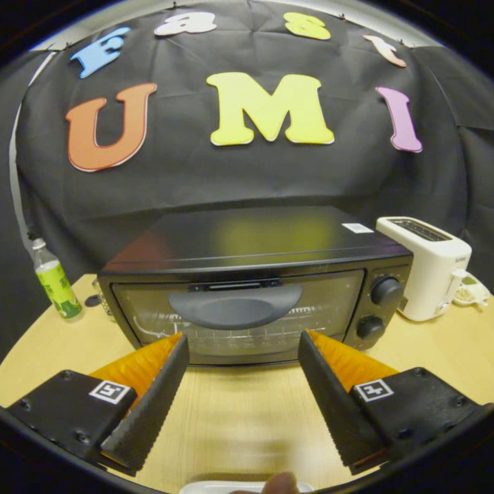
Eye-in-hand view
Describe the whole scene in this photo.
A black toaster oven sits on a light wood-look table, with a white toaster to its right and a clear bottle with a green label to its left. Behind them hangs a black cloth with colourful letters spelling "Fast UMI". Two dark gripper fingers with orange parts reach in from the lower corners, and a fingertip and part of a white object show at the bottom edge.
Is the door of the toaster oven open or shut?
Shut
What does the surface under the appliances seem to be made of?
It seems to be made of light-coloured wood or a wood-look laminate.
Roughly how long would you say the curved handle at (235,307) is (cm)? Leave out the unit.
9.6
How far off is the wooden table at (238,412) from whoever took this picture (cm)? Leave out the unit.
21.0
